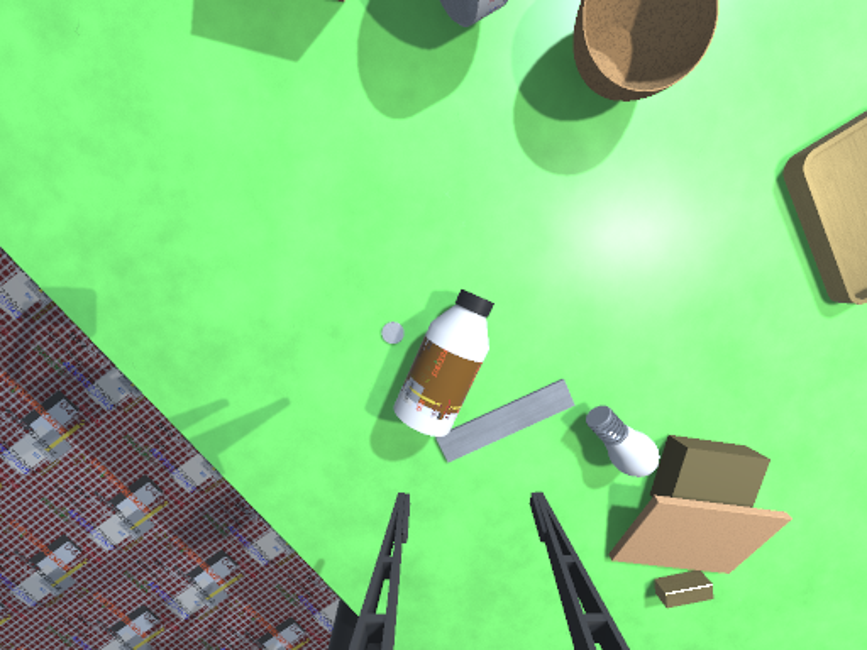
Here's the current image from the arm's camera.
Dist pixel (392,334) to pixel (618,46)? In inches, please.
12
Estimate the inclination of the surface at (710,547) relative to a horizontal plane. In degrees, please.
19
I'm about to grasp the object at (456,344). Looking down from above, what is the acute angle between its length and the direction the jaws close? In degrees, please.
66
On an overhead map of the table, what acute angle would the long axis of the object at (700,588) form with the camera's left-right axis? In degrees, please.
11
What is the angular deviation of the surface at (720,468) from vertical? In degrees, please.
90
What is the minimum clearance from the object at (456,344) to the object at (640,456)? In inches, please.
5
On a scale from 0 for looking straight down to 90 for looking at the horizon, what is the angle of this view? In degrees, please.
11
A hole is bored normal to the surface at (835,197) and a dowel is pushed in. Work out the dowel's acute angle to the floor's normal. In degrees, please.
0
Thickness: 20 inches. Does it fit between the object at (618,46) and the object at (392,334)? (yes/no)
no
